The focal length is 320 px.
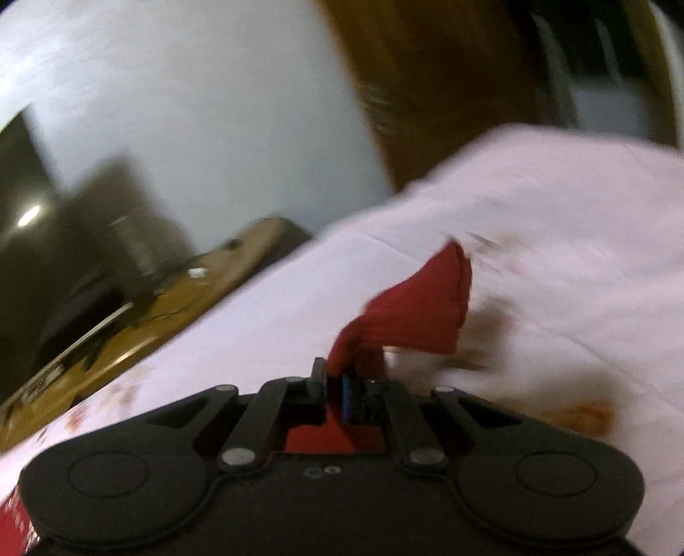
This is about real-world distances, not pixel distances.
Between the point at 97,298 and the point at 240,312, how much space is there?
650mm

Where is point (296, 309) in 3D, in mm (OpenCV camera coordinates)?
(-45, 19, 340)

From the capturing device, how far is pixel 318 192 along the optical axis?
113.1cm

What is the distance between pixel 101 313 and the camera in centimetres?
73.8

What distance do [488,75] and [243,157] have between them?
1.06 m

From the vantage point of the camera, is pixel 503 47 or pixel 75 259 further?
pixel 503 47

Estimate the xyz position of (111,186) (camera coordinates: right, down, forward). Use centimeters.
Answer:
(-76.0, -35.5, 83.0)

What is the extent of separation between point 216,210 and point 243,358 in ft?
2.80

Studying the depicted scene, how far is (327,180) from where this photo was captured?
1.13m

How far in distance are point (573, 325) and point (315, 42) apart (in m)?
1.20

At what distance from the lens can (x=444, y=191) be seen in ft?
1.38

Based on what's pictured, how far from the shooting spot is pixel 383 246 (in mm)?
367

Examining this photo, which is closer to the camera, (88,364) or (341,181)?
(88,364)

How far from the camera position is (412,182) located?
1.10 metres

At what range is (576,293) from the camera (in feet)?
0.62

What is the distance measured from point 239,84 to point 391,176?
63.0cm

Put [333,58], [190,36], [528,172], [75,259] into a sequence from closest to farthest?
1. [528,172]
2. [75,259]
3. [190,36]
4. [333,58]

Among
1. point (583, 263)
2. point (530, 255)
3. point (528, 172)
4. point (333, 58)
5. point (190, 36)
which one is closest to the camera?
point (583, 263)

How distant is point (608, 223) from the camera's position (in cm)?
21.9

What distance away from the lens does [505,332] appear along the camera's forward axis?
0.650ft

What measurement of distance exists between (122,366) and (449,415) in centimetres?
82.5

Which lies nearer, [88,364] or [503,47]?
[88,364]

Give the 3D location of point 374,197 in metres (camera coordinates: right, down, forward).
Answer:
(0.143, -0.372, 1.220)
